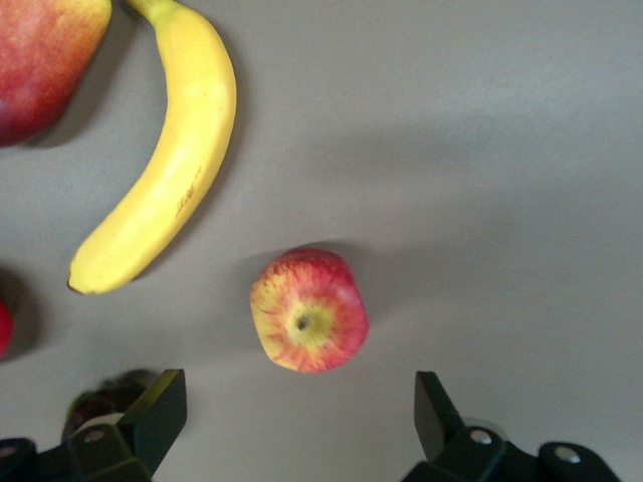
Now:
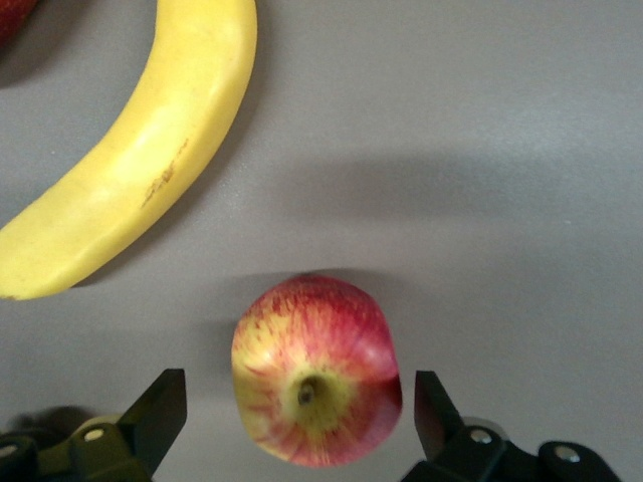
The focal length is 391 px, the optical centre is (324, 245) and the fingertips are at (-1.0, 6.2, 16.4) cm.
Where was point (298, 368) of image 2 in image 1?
[295, 306]
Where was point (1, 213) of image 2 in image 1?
[70, 235]
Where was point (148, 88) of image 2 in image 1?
[168, 136]
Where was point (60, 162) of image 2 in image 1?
[108, 193]
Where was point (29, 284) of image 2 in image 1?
[105, 281]
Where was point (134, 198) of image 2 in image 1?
[169, 211]
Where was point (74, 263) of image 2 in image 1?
[134, 261]
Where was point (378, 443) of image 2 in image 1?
[356, 351]
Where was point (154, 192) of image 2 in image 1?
[182, 205]
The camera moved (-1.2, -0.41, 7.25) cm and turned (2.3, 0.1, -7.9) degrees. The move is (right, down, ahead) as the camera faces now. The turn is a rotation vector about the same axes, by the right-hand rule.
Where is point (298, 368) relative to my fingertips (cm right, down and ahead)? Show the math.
Match in image 1: (295, 306)
Lens distortion: small
Corrected for the turn = (295, 306) rotated by (-2.3, -0.1, 7.9) degrees = (285, 317)
Disparity in y = 317 − 368 = -51 px
Pixels from centre = 317 − 245 = 72 px
Depth = (focal length × move down − pixels from centre × move ahead) ÷ disparity = (391 × (-0.41) − 72 × 7.25) ÷ (-51) = (-160.31 − 522) ÷ (-51) = -682.31 ÷ (-51) = 13.4 cm
Right of the camera = (x − centre x) × depth ÷ focal length = (298 − 324) × 13.4 ÷ 391 = -0.9 cm
Down from the camera = (y − centre y) × depth ÷ focal length = (368 − 245) × 13.4 ÷ 391 = 4.2 cm
Offset = (right, down, depth) − fingertips = (-0.9, 4.2, 13.4) − (-1.0, 6.2, 16.4) = (0.1, -2.0, -3.0) cm
Between the fingers? no
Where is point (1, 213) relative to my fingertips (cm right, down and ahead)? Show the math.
Match in image 1: (70, 235)
Lens distortion: small
Corrected for the turn = (70, 235) rotated by (-2.3, -0.1, 7.9) degrees = (72, 216)
Disparity in x = 72 − 1 = 71 px
Pixels from centre = 72 − 324 = -252 px
Depth = (focal length × move right − pixels from centre × move ahead) ÷ disparity = (391 × (-1.2) − (-252) × 7.25) ÷ 71 = (-469.2 − (-1827)) ÷ 71 = 1357.8 ÷ 71 = 19.1 cm
Right of the camera ≈ -16.0 cm
Down from the camera ≈ -1.6 cm
Offset = (right, down, depth) − fingertips = (-16.0, -1.6, 19.1) − (-1.0, 6.2, 16.4) = (-15.0, -7.8, 2.7) cm
Between the fingers? no
